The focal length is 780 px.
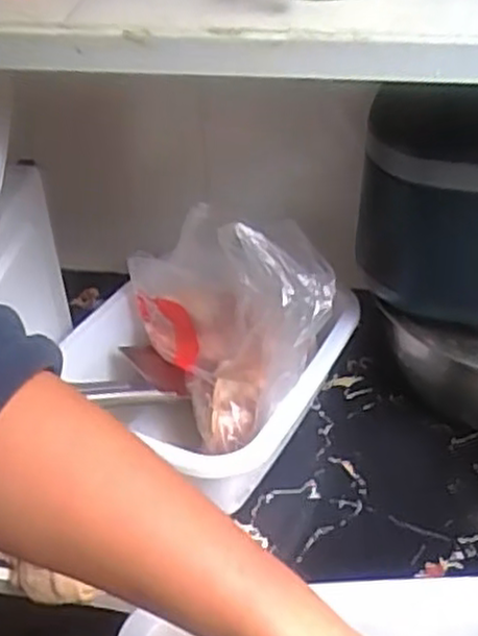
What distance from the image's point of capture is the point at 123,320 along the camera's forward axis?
0.823 metres

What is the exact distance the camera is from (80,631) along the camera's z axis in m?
0.802

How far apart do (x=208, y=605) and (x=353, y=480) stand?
1.483 ft

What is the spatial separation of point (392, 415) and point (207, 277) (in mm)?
250

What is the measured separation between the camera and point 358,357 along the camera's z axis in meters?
0.873

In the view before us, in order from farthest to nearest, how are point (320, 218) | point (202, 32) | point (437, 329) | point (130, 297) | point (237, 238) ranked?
point (320, 218) → point (130, 297) → point (437, 329) → point (237, 238) → point (202, 32)

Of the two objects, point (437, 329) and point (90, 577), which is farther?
point (437, 329)

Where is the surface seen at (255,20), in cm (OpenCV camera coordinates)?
(0.9, -17.3, 45.4)

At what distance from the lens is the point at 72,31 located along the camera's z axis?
45.4cm

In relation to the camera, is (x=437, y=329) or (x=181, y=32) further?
(x=437, y=329)

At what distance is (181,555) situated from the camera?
1.150 ft

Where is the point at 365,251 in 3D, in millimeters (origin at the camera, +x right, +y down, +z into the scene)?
(111, -58, 686)

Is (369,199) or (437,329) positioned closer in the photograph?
(369,199)

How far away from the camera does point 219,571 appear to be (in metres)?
0.348

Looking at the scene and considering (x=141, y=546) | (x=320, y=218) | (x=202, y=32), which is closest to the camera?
(x=141, y=546)

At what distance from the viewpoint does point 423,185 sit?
0.610 m

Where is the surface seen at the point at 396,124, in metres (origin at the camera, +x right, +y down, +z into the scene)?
(0.127, -0.156, 0.635)

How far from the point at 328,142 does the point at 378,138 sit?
19.4 cm

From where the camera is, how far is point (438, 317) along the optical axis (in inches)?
27.79

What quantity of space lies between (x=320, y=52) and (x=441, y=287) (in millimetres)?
300

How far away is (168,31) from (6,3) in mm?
111

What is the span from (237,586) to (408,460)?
0.480 meters

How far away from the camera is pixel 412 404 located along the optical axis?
831 mm
